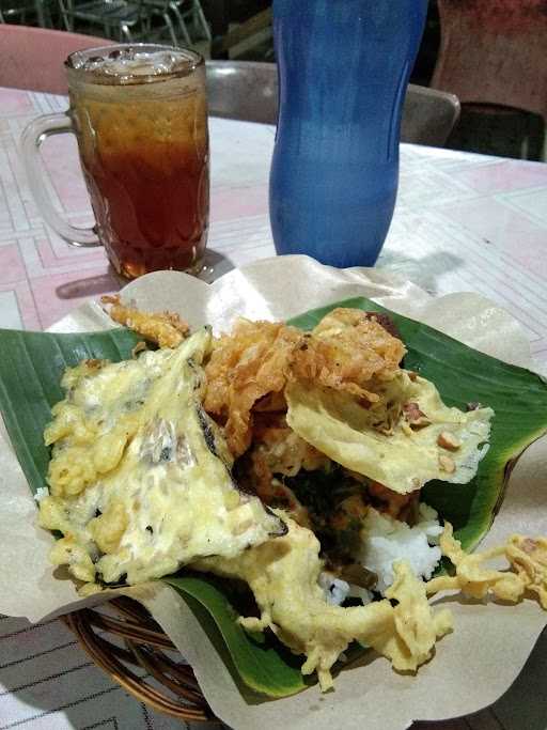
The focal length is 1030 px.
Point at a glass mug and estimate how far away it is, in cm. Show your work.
Location: (135, 155)
Edge pixels: (122, 44), (147, 270)
Span in pixels = sqrt((147 - 122)^2 + (270 - 44)^2) = 227 px
Physical span: about 12.9 cm
Distance = focal length * physical span / span in pixels = 1030 * 12.9 / 227 = 58.5 cm
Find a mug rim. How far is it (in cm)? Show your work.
Location: (130, 78)
Edge pixels: (64, 66), (204, 61)
Span in pixels = sqrt((204 - 64)^2 + (66 - 61)^2) = 140 px
Physical span: about 7.7 cm
Distance = focal length * physical span / span in pixels = 1030 * 7.7 / 140 = 56.6 cm
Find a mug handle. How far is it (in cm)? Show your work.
Location: (37, 176)
Edge pixels: (35, 119), (71, 245)
Span in pixels = sqrt((71 - 35)^2 + (245 - 119)^2) = 131 px
Physical span: about 7.8 cm
Distance = focal length * physical span / span in pixels = 1030 * 7.8 / 131 = 61.3 cm
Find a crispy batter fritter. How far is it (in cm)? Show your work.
Location: (295, 357)
Edge pixels: (207, 391), (400, 340)
Span in pixels = sqrt((400 - 207)^2 + (391 - 340)^2) = 200 px
Physical span: about 8.9 cm
Distance = focal length * physical span / span in pixels = 1030 * 8.9 / 200 = 45.8 cm
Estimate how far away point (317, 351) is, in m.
0.454
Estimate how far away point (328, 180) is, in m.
0.586
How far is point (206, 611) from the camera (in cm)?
42.6
